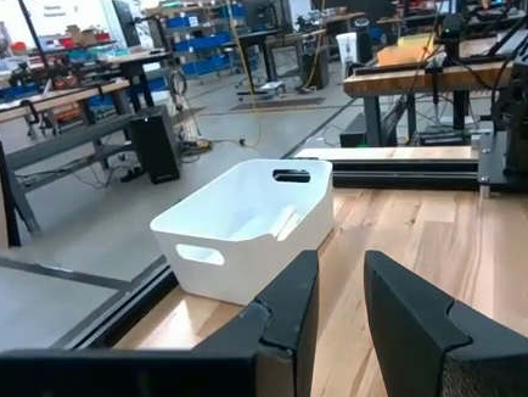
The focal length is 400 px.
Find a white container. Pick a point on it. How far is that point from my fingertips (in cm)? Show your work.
Where the fingertips would meet: pixel (345, 269), depth ≈ 11.0 cm
White container: pixel (229, 262), depth ≈ 36.2 cm
Forward = object depth − fingertip depth = 36.2 − 11.0 = 25.2 cm
Right of the fingertips ≈ -8.3 cm
Down from the fingertips ≈ 3.8 cm
Straight-line distance = √(forward² + right² + down²) = √(25.2² + (-8.3)² + 3.8²) = 26.8 cm
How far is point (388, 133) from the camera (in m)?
1.898
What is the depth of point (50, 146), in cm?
307.4
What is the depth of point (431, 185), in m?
0.560
